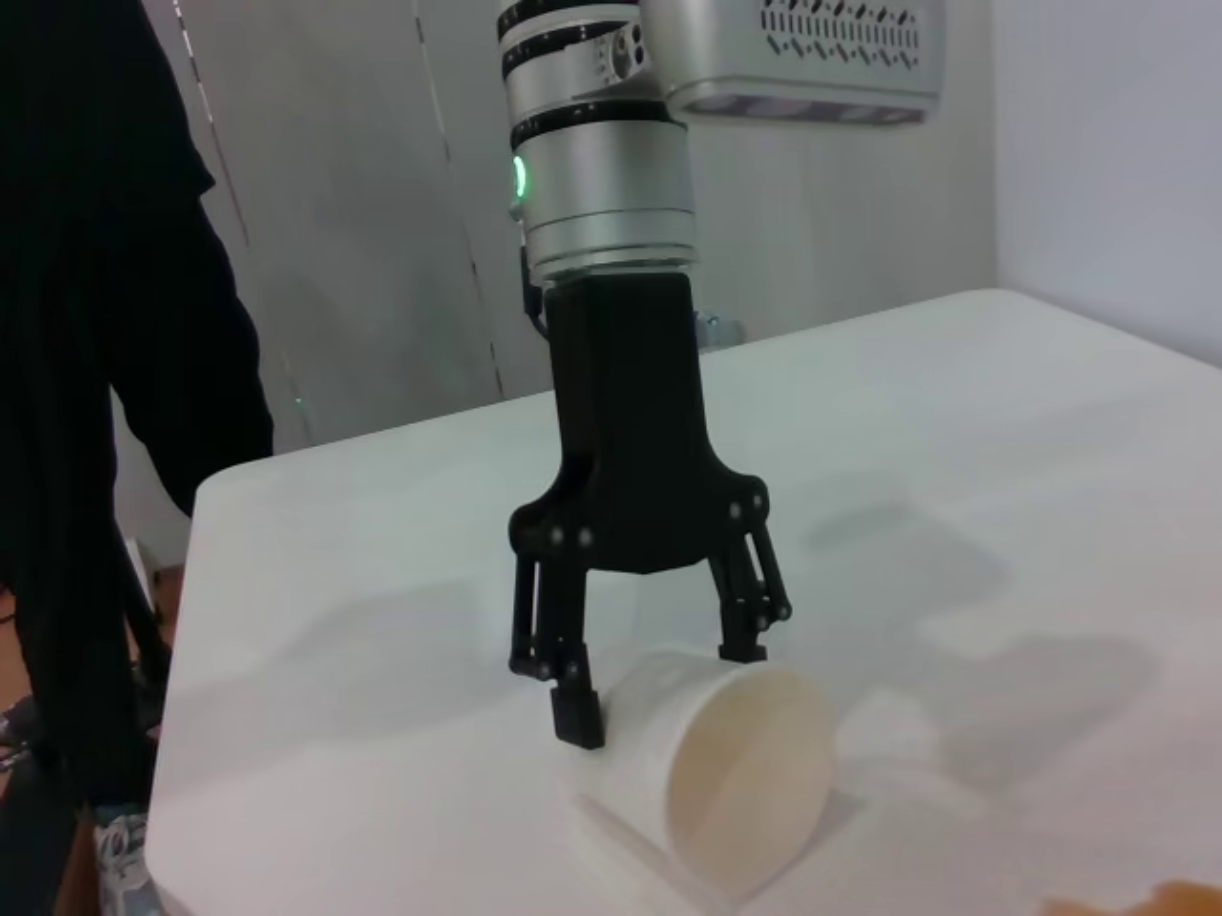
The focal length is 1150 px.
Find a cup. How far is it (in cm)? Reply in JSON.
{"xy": [715, 764], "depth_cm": 35.4}
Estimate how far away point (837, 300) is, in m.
1.476
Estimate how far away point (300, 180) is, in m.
1.926
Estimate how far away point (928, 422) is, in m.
0.684
